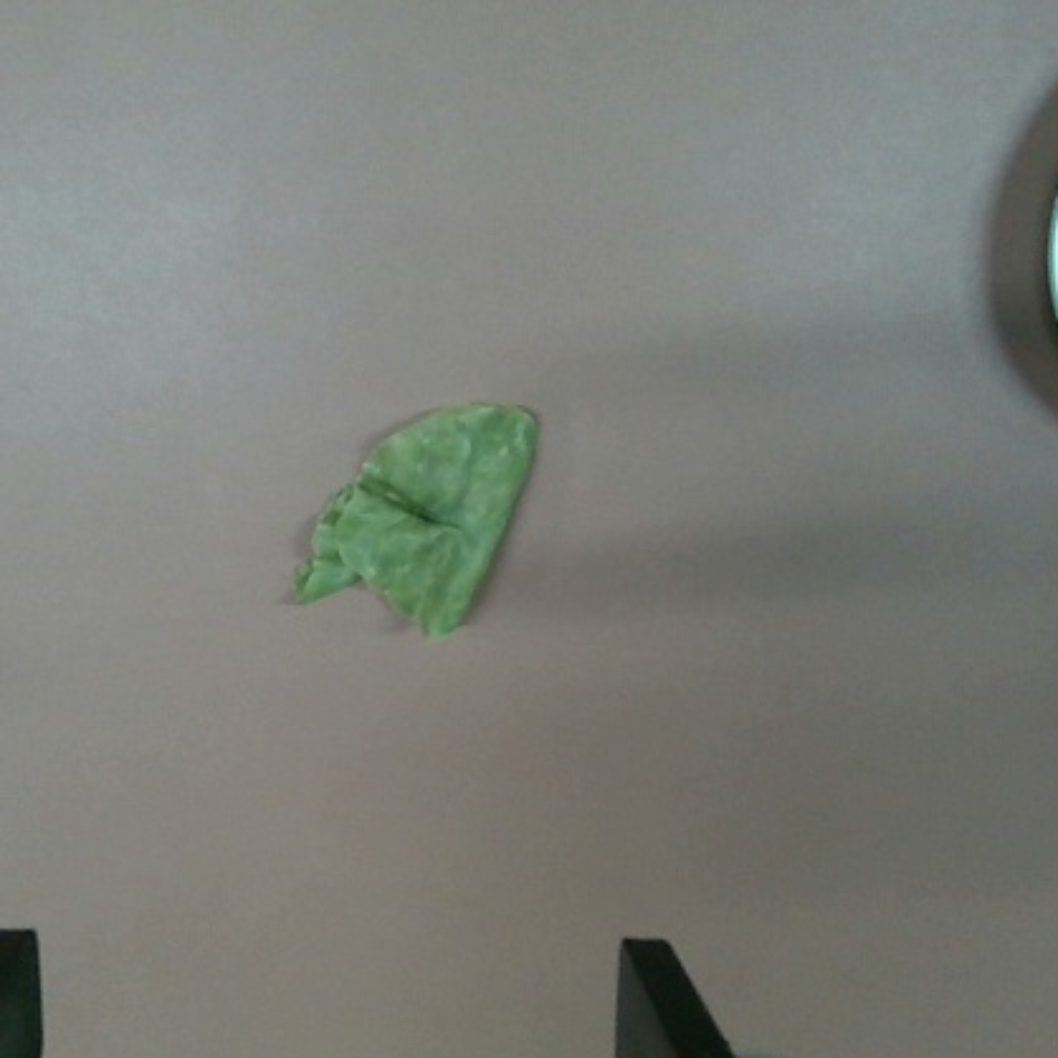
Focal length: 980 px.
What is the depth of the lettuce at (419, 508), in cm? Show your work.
Real size ≈ 8.0 cm
Opposite edges: (350, 480), (502, 542)
Apparent size = sqrt((502 - 350)^2 + (542 - 480)^2) = 164 px
Distance from the camera = focal length * real size / apparent size = 980 * 8.0 / 164 = 47.8 cm
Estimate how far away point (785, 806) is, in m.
0.532
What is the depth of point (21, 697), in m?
0.522
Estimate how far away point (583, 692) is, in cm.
51.5
